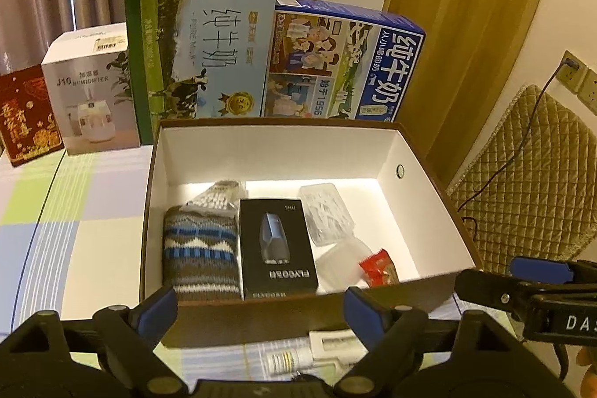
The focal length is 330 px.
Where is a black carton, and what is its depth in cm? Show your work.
Position in the image: (275, 247)
Edge pixels: (240, 249), (310, 244)
Apparent size = sqrt((310 - 240)^2 + (249 - 244)^2) = 70 px
Real size ≈ 8.1 cm
Distance from the camera = focal length * real size / apparent size = 330 * 8.1 / 70 = 38.2 cm
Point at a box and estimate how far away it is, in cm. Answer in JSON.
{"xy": [199, 27], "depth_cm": 38.5}
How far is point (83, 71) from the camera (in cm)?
38.6
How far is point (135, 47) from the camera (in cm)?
38.3
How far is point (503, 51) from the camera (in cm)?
63.0
